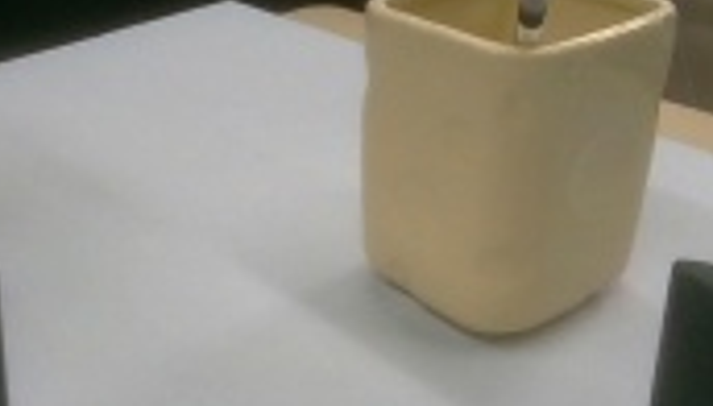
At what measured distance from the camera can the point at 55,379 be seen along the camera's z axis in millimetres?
306

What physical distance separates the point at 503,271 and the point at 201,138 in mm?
225

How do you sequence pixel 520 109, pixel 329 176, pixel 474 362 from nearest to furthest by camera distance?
pixel 520 109 < pixel 474 362 < pixel 329 176

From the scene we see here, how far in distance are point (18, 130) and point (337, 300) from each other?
0.796 feet

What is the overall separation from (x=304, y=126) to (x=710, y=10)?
4.416ft

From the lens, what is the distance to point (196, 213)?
41.4 centimetres

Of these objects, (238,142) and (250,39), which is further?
(250,39)

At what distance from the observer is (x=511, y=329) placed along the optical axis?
32.4 cm

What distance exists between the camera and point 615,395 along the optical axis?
1.009ft

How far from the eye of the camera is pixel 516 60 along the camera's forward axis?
27.7 centimetres

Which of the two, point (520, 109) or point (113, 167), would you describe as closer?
point (520, 109)

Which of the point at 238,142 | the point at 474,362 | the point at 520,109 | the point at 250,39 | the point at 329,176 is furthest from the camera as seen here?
the point at 250,39

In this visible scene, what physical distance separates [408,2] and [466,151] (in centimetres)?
6.9

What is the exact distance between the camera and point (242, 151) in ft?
1.546

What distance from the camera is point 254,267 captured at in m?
0.374

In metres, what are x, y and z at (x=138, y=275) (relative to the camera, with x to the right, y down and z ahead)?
(-0.091, 0.030, 0.366)

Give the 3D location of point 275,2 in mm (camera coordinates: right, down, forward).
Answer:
(-115, -278, 1262)

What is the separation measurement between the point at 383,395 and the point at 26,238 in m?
0.186

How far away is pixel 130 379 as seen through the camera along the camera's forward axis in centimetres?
30.7

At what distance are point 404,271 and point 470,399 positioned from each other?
0.201ft

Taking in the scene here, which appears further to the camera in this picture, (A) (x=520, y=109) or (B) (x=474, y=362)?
(B) (x=474, y=362)

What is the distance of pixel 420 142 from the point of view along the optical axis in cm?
31.3

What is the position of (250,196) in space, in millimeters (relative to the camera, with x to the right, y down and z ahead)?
(-51, -3, 428)
